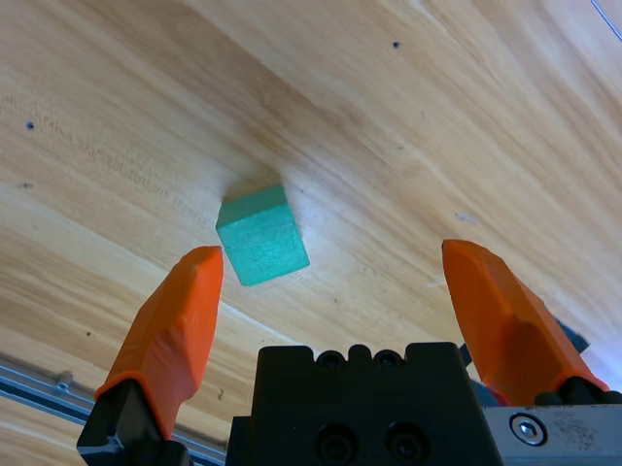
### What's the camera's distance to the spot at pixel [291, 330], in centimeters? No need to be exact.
28

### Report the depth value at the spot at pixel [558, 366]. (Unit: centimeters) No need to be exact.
8

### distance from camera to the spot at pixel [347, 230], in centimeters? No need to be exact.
25

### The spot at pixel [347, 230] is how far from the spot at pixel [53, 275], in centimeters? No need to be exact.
19

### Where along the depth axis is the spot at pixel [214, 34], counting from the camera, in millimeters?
201

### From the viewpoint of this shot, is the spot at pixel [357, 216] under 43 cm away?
yes

